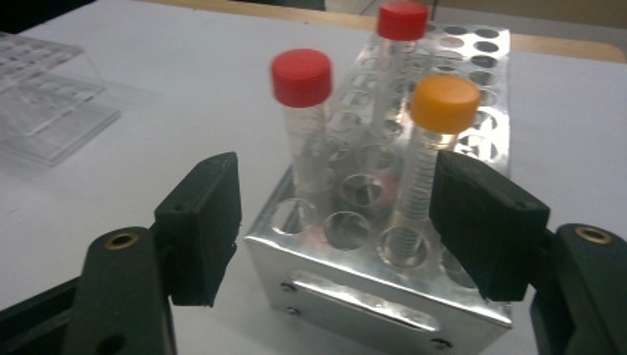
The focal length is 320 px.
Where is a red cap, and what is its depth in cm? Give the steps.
Location: (300, 65)
Endpoints: (272, 78), (330, 78)
Apparent size = 330 - 272 = 58 px
Actual size ~ 1.9 cm
Distance from the camera = focal length * actual size / apparent size = 320 * 1.9 / 58 = 10.5 cm
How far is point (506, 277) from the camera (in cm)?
7.5
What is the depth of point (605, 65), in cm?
35.1
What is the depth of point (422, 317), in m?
0.125
